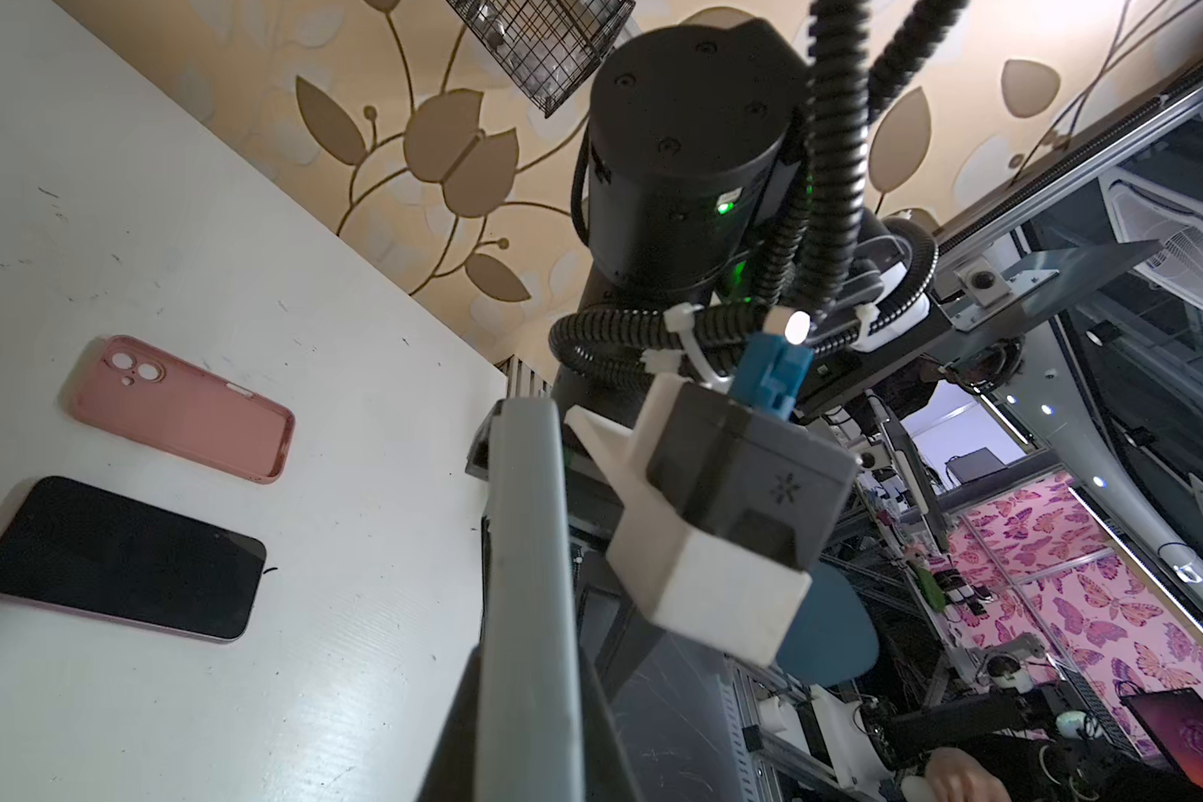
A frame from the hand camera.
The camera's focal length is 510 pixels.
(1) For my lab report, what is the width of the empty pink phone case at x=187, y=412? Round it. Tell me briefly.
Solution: That'd be about 8 cm.
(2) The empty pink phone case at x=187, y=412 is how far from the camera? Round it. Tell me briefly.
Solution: I'd say 41 cm.
